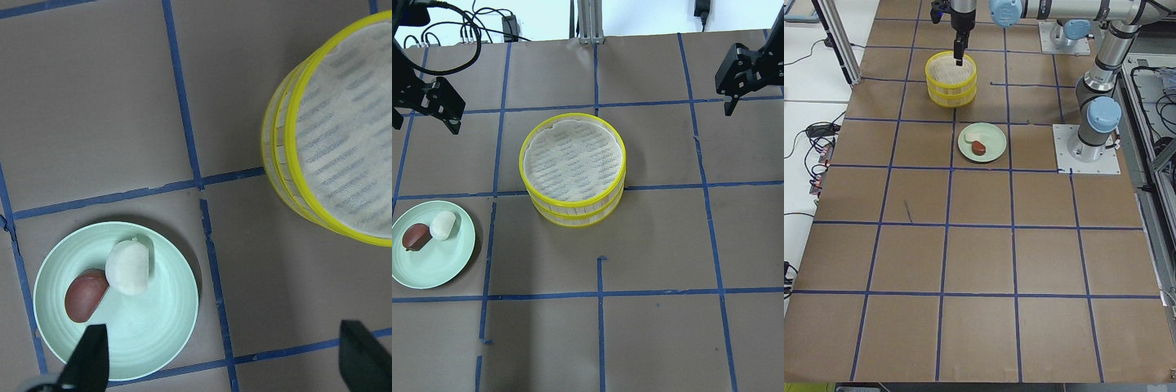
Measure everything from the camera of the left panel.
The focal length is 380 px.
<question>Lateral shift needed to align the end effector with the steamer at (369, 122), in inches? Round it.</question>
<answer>Right by 6 in.</answer>
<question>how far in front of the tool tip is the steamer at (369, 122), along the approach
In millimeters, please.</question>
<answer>Roughly 235 mm.</answer>
